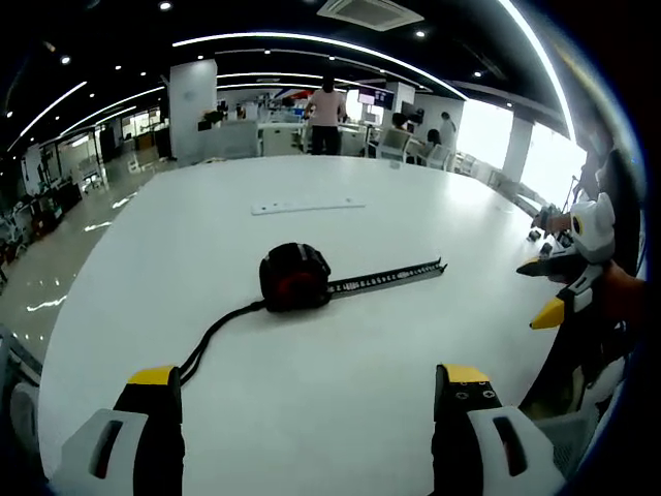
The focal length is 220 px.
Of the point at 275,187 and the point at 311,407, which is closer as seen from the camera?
the point at 311,407

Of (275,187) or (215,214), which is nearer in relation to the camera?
(215,214)

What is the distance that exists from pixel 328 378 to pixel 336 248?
9.57 inches

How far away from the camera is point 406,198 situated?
66.5 cm

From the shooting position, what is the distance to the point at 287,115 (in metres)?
4.53

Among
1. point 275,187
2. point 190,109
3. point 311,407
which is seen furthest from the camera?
point 190,109

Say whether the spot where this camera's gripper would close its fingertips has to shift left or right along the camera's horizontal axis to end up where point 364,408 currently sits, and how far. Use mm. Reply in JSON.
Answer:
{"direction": "right", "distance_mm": 46}

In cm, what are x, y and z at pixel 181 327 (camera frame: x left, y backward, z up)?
(17.8, -24.0, -8.5)

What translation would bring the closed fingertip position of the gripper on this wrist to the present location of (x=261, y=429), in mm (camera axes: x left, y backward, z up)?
(57, -48, -104)

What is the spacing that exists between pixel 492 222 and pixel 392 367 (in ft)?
2.63

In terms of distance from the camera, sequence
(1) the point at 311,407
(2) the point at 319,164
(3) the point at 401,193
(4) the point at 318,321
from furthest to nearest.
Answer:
(2) the point at 319,164, (3) the point at 401,193, (4) the point at 318,321, (1) the point at 311,407

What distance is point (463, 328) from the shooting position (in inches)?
10.82

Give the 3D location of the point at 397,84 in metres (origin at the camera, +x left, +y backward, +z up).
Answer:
(-2.146, -4.100, 4.756)

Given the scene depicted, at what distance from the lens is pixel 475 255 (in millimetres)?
443

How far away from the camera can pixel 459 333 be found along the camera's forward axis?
0.879 ft

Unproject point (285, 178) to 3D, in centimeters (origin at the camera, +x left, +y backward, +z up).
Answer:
(10.5, -69.2, 28.2)

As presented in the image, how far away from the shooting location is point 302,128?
3.00m

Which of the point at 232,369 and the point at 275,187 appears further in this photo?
the point at 275,187

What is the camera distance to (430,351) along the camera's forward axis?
24.5 cm

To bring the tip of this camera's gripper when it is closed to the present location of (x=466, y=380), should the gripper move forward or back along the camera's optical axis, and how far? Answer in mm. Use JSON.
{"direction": "back", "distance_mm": 40}

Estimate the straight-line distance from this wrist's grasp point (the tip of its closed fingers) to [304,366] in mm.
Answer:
125

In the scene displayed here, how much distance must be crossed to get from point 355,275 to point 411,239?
0.657 feet

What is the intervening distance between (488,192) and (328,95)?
2406 mm

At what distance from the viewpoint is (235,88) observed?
14.641ft

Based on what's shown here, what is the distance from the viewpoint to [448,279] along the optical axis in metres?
0.36

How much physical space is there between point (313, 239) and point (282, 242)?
6.0 centimetres

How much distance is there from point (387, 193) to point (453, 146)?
3803 mm
